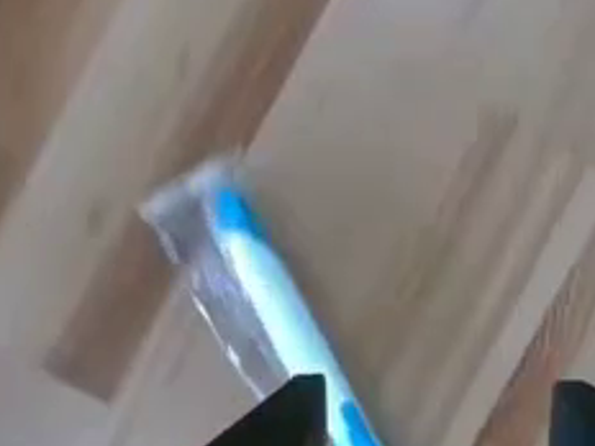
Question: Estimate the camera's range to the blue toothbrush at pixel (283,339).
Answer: 8.5 inches.

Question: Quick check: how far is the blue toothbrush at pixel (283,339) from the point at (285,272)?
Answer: 0.7 inches.

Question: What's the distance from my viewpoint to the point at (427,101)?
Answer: 8.6 inches.

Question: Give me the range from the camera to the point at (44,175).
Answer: 8.5 inches.

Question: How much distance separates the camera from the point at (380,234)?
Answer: 8.6 inches.

